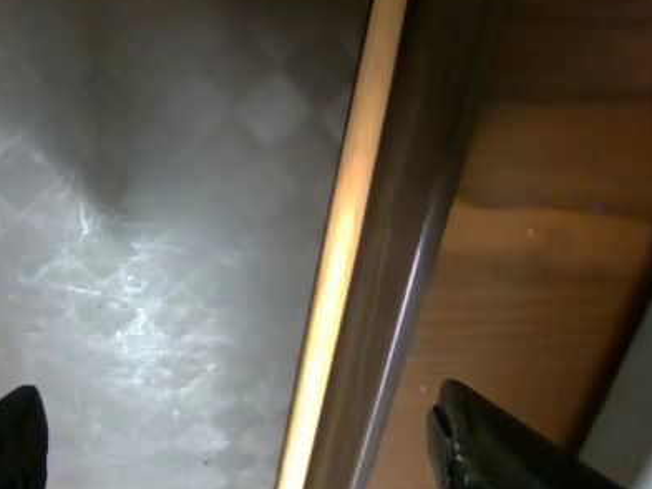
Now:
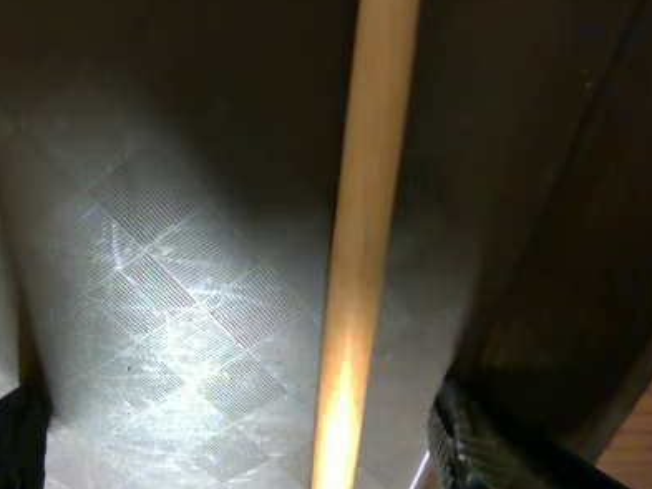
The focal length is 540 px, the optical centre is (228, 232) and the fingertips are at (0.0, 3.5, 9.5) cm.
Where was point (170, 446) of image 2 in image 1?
[133, 364]
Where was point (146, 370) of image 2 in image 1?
[112, 306]
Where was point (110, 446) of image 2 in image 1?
[90, 368]
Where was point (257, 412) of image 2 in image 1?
[192, 333]
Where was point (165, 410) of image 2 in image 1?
[127, 336]
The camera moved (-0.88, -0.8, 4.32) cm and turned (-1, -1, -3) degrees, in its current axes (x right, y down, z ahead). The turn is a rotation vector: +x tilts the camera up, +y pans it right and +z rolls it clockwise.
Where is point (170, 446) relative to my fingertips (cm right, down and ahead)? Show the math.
In image 1: (133, 364)
Lens distortion: small
Corrected for the turn = (133, 364) rotated by (1, 1, 3) degrees = (137, 349)
Shift in y = 349 - 446 = -97 px
Pixels from centre = 349 - 232 = 117 px
Depth = (focal length × move down - pixels from centre × move ahead) / shift = (540 × (-0.8) - 117 × 4.32) / (-97) = (-432 - 505.44) / (-97) = -937.44 / (-97) = 9.7 cm
Right of the camera = (x - centre x) × depth / focal length = (170 - 228) × 9.7 / 540 = -1.0 cm
Down from the camera = (y - centre y) × depth / focal length = (446 - 232) × 9.7 / 540 = 3.8 cm
Offset = (right, down, depth) - fingertips = (-1.0, 3.8, 9.7) - (0.0, 3.5, 9.5) = (-1.0, 0.3, 0.2) cm
Between the fingers? yes
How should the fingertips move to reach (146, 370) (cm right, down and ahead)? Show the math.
In image 1: (112, 306)
Lens distortion: small
Corrected for the turn = (112, 306) rotated by (1, 1, 3) degrees = (119, 290)
Shift in y = 290 - 370 = -80 px
Pixels from centre = 290 - 232 = 58 px
Depth = (focal length × move down - pixels from centre × move ahead) / shift = (540 × (-0.8) - 58 × 4.32) / (-80) = (-432 - 250.56) / (-80) = -682.56 / (-80) = 8.5 cm
Right of the camera = (x - centre x) × depth / focal length = (146 - 228) × 8.5 / 540 = -1.3 cm
Down from the camera = (y - centre y) × depth / focal length = (370 - 232) × 8.5 / 540 = 2.2 cm
Offset = (right, down, depth) - fingertips = (-1.3, 2.2, 8.5) - (0.0, 3.5, 9.5) = (-1.3, -1.3, -1.0) cm
Between the fingers? maybe
